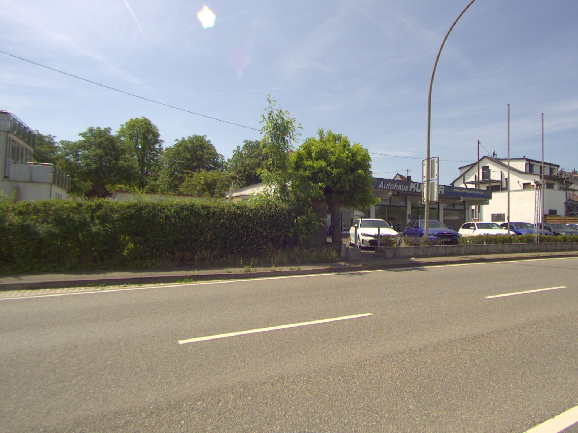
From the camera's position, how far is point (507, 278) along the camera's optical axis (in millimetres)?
8834

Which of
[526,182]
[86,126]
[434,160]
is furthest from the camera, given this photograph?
[86,126]

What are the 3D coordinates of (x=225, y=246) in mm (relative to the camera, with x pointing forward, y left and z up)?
(10702, 1868, -865)

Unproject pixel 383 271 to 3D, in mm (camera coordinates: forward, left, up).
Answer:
(9914, -2664, -1504)

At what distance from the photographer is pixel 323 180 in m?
11.9

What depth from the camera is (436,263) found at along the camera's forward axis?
1171 cm

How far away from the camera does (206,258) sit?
33.8ft

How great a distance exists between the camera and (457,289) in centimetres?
752

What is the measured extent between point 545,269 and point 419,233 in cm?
711

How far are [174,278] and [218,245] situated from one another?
2.25 metres

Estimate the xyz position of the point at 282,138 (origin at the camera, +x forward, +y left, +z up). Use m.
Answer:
(11.65, 0.20, 2.46)

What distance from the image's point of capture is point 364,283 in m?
8.01

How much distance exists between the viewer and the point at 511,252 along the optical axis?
1500cm

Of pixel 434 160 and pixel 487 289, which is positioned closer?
pixel 487 289

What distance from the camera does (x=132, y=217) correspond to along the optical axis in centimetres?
957

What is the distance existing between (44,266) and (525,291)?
36.2ft

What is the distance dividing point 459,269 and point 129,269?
9171 millimetres

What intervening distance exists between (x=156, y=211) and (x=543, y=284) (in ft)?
32.2

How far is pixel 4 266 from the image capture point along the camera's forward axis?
875 centimetres

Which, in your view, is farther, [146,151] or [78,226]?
[146,151]

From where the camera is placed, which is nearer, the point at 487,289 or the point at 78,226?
the point at 487,289

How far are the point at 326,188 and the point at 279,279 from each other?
5473 mm

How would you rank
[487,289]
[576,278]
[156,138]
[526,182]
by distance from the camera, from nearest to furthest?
[487,289] → [576,278] → [526,182] → [156,138]
